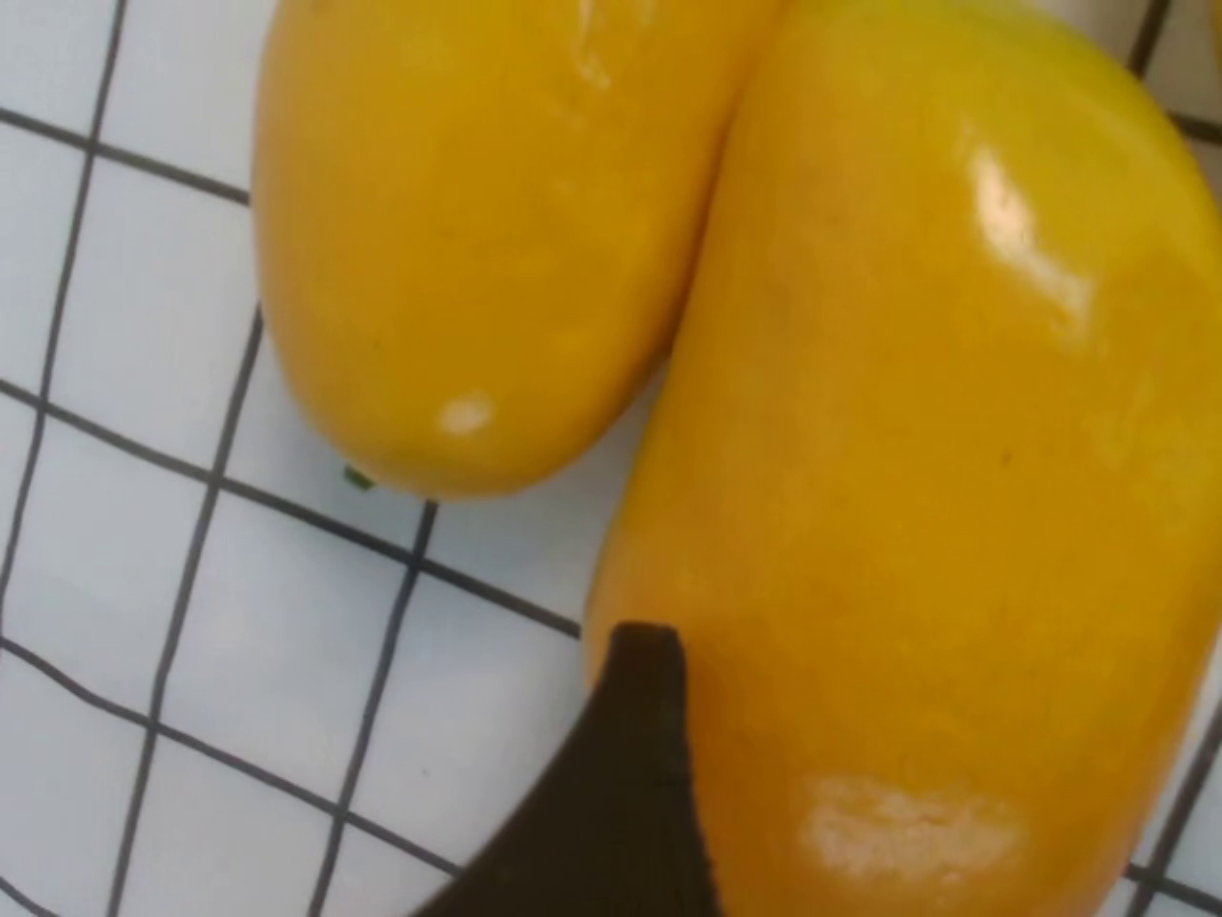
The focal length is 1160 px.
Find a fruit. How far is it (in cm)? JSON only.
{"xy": [485, 170], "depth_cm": 12.3}
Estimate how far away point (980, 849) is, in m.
0.114
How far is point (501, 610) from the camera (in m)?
0.191
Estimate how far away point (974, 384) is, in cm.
10.8
